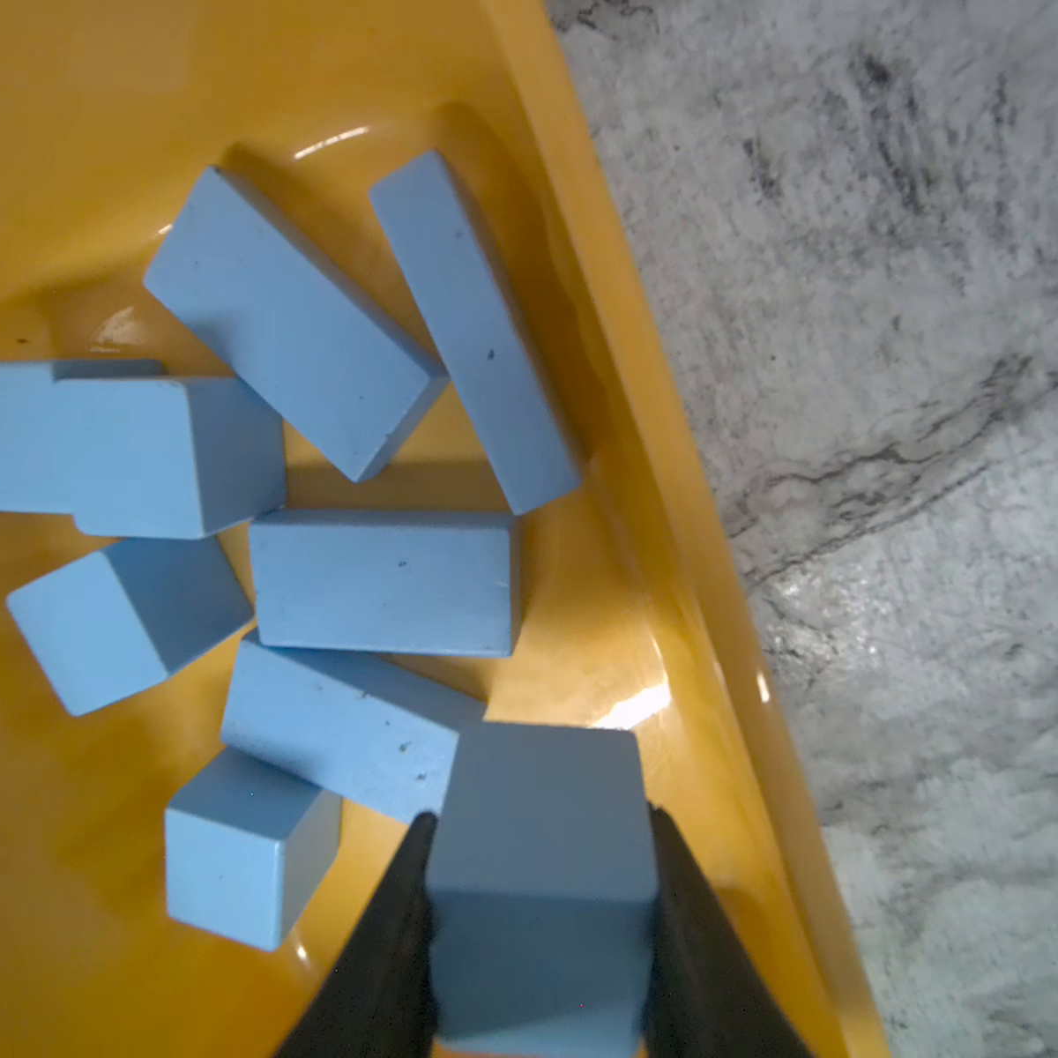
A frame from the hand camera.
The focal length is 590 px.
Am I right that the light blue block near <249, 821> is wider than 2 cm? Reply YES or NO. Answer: YES
